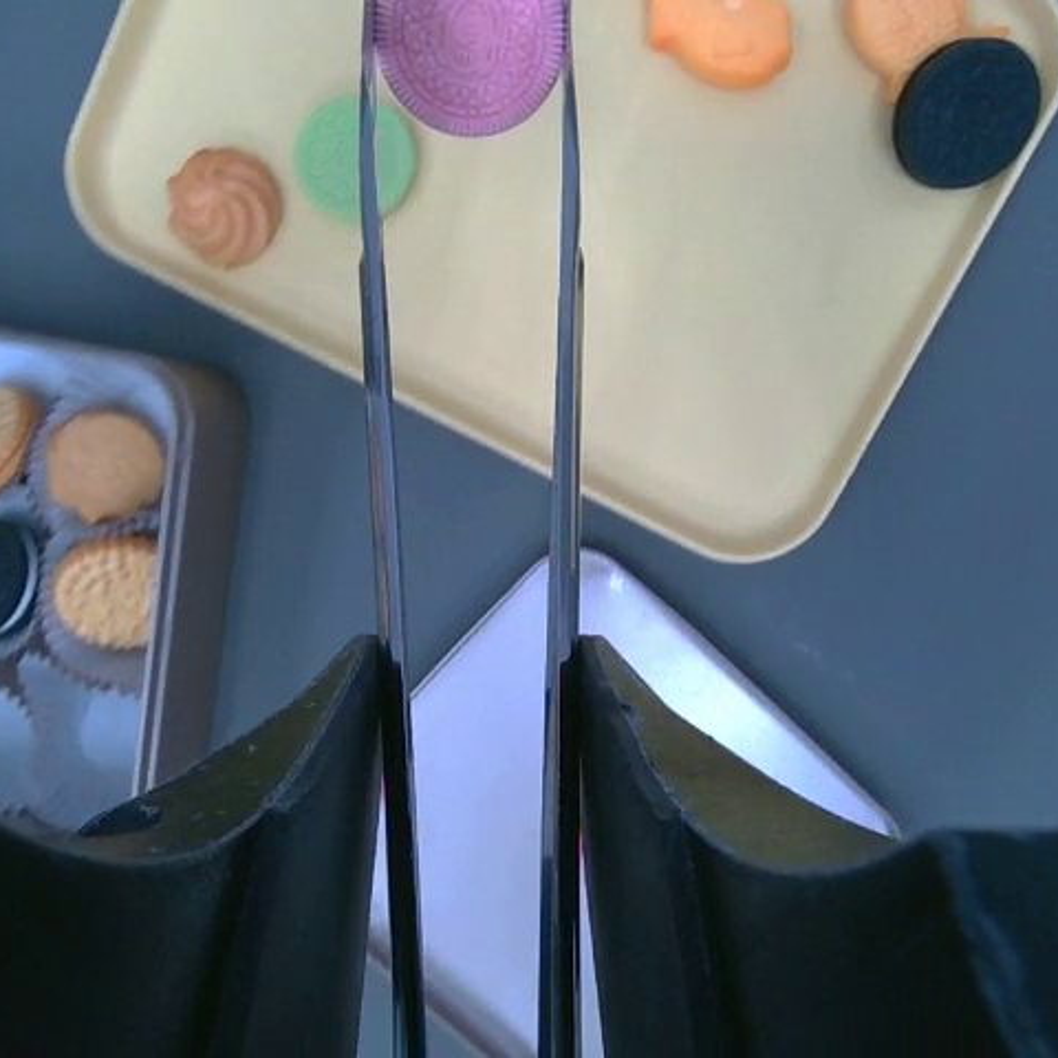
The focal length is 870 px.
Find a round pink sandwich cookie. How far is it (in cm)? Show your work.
Position in the image: (472, 67)
Edges: (382, 68), (560, 68)
Size in the image = 560 - 382 = 178 px
True size ≈ 4.1 cm
Depth = focal length · true size / size in the image = 870 · 4.1 / 178 = 20.0 cm
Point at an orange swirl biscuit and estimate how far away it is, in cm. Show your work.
Position in the image: (228, 203)
Edges: (183, 167), (269, 243)
Size in the image = √((269 - 183)² + (243 - 167)²) = 115 px
True size ≈ 4.0 cm
Depth = focal length · true size / size in the image = 870 · 4.0 / 115 = 30.3 cm
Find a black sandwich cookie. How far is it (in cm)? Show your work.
Position in the image: (968, 109)
Edges: (895, 113), (1039, 113)
Size in the image = 1039 - 895 = 144 px
True size ≈ 4.7 cm
Depth = focal length · true size / size in the image = 870 · 4.7 / 144 = 28.4 cm
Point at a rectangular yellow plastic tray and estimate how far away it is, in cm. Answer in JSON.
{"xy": [776, 274], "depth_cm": 31.1}
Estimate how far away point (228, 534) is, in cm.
33.2
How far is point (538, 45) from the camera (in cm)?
19.8
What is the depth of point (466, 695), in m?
0.342
